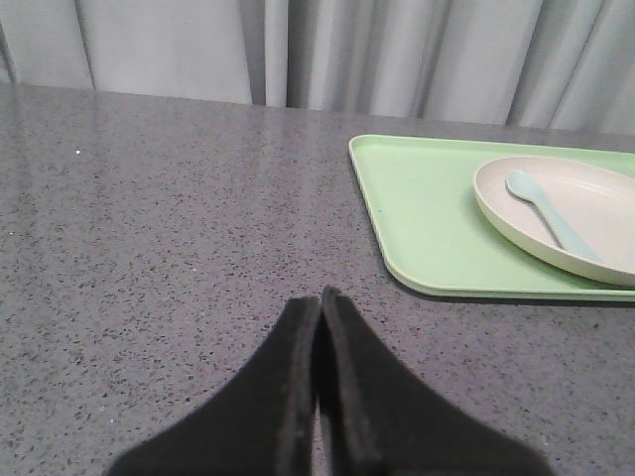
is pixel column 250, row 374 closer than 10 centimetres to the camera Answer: yes
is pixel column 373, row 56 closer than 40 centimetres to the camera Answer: no
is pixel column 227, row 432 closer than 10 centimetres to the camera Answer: yes
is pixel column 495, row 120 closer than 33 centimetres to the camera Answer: no
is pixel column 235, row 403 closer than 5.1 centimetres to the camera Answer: no
